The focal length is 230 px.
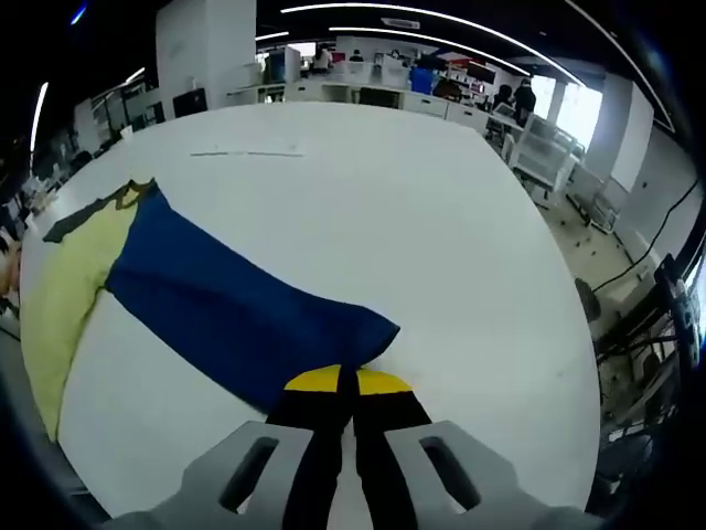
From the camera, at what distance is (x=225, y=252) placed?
20.1 cm

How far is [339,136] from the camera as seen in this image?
44.9cm

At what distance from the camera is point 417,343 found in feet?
0.520

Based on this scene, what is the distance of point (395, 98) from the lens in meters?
2.451

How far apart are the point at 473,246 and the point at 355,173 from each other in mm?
195

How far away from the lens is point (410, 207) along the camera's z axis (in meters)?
0.274

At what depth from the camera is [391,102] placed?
248.7 centimetres

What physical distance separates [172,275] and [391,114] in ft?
2.556

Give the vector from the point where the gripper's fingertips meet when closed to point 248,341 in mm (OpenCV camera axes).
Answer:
(-76, -7, 8)

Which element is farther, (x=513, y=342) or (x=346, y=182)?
(x=346, y=182)

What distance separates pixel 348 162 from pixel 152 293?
1.068ft

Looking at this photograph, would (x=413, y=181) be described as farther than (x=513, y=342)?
Yes

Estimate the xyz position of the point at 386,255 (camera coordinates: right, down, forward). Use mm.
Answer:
(36, -10, 216)

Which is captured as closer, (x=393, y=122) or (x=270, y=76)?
(x=393, y=122)

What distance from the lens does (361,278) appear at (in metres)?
0.196

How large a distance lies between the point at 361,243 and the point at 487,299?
0.132 m

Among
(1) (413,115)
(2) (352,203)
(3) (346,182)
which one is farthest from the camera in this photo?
(1) (413,115)

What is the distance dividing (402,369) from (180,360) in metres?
0.165

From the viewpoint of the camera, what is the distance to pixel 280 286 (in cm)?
17.0

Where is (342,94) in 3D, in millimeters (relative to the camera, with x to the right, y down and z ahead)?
(-70, -2029, 2219)

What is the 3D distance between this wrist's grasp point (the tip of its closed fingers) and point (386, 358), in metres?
0.029

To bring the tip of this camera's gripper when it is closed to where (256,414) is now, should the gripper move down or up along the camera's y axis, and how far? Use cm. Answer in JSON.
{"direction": "down", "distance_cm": 3.9}

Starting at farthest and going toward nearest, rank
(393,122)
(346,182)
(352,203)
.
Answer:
1. (393,122)
2. (346,182)
3. (352,203)

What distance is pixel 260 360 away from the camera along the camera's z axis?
0.129m

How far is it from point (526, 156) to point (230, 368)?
211.9 centimetres

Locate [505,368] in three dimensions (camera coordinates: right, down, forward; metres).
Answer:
(0.125, 0.081, 0.142)

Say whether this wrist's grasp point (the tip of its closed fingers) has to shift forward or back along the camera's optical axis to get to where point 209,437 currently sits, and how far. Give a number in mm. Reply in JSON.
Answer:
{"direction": "back", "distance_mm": 27}
